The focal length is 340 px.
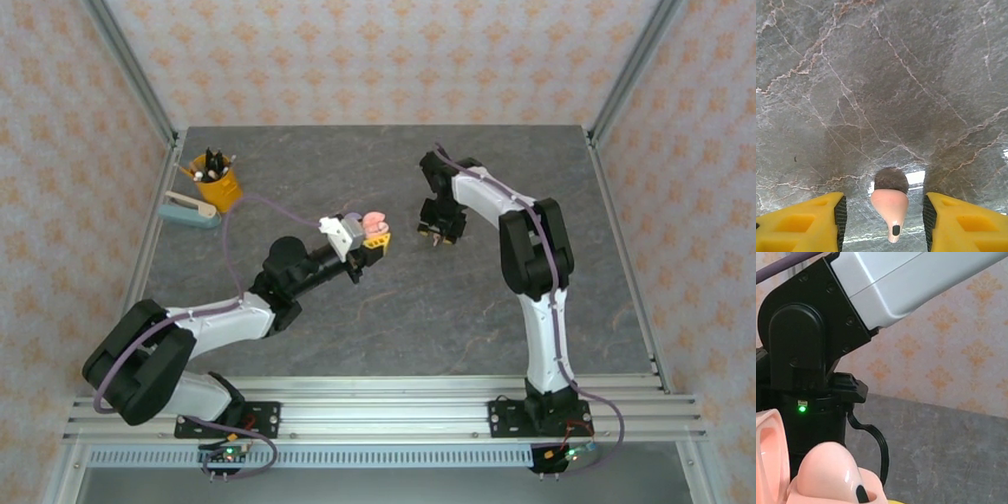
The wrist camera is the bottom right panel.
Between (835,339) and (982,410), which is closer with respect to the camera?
(835,339)

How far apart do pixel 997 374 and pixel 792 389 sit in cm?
54.5

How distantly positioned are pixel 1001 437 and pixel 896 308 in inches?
17.20

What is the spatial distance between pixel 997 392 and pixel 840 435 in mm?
507

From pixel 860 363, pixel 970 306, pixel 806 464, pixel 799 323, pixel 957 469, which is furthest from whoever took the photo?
pixel 860 363

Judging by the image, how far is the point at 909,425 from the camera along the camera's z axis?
0.612 metres

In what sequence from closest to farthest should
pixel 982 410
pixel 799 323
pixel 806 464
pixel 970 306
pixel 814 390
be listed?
pixel 806 464, pixel 799 323, pixel 814 390, pixel 970 306, pixel 982 410

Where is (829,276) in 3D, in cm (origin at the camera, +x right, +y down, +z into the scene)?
(-3.0, -5.8, 19.3)

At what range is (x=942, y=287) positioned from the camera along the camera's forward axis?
0.200 metres

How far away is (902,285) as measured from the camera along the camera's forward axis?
198mm

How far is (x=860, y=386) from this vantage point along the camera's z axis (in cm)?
25.1

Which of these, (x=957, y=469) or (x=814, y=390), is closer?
(x=814, y=390)

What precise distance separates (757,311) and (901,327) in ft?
1.018

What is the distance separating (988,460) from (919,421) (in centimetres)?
14.8

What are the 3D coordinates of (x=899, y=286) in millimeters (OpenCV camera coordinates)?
(9, -52, 198)

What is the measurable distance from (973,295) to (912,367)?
0.629ft

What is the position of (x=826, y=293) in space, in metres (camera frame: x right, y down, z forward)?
(-0.033, -0.049, 0.196)

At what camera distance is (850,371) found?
82.8 centimetres

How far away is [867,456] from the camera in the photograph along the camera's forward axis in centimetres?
51.9

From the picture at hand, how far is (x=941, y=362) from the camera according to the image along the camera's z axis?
2.367 ft

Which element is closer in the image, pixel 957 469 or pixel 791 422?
pixel 791 422

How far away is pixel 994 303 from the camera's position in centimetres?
64.4

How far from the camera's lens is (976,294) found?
65.0 cm
